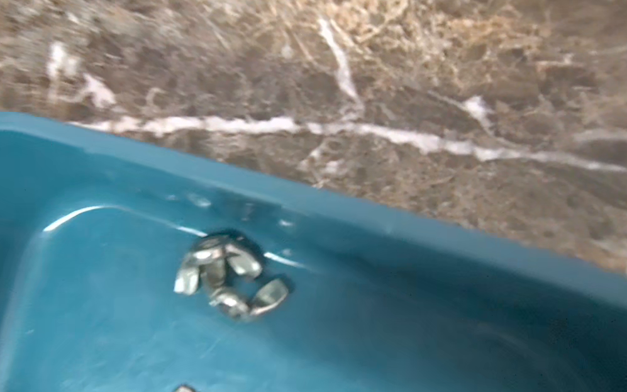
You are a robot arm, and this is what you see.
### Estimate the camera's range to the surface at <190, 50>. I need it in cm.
17.9 centimetres

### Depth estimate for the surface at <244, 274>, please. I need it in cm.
15.9 centimetres

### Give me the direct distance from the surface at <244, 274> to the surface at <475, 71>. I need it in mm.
108 millimetres

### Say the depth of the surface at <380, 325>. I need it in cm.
15.8 centimetres

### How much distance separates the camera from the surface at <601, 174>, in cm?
16.6 centimetres

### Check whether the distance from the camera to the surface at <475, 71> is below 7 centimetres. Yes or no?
no

